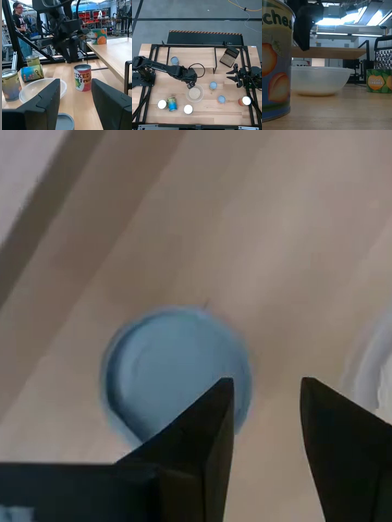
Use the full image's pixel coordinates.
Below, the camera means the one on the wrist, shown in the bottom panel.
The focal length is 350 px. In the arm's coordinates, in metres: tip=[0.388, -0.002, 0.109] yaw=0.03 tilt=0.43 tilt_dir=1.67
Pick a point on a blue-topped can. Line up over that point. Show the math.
Blue-topped can: pixel (172, 372)
Spot straight below the gripper: (255, 375)
Offset right in the picture ≈ -0.036 m
Offset up in the picture ≈ 0.005 m
Picture right, in the arm's axes = (cos(yaw), sin(yaw)) = (cos(0.03), sin(0.03)) = (1.000, 0.030)
Picture up, in the arm's axes = (-sin(yaw), cos(yaw)) = (-0.030, 1.000)
Move = offset right × picture right + offset up × picture up = -0.036 × (1.000, 0.030) + 0.005 × (-0.030, 1.000) = (-0.036, 0.004) m
Target = tip + move = (0.388, -0.002) + (-0.036, 0.004) = (0.352, 0.002) m
Distance to move = √((-0.036)² + 0.004²) = 0.036 m
Lined up before moving (within 0.02 m)? 0.036 ≥ 0.02, so no
